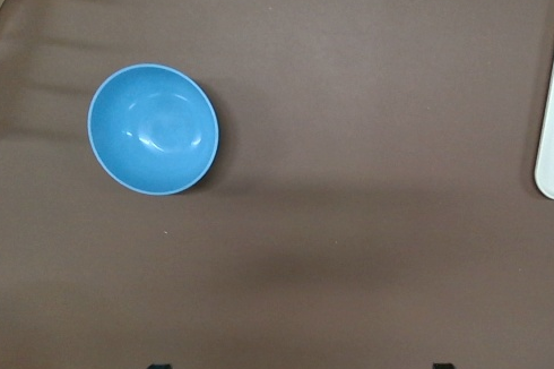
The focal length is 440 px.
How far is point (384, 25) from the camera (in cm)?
48.5
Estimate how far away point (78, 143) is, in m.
0.506
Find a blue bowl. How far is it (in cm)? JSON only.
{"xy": [153, 122], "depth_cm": 49.2}
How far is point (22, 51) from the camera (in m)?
0.483
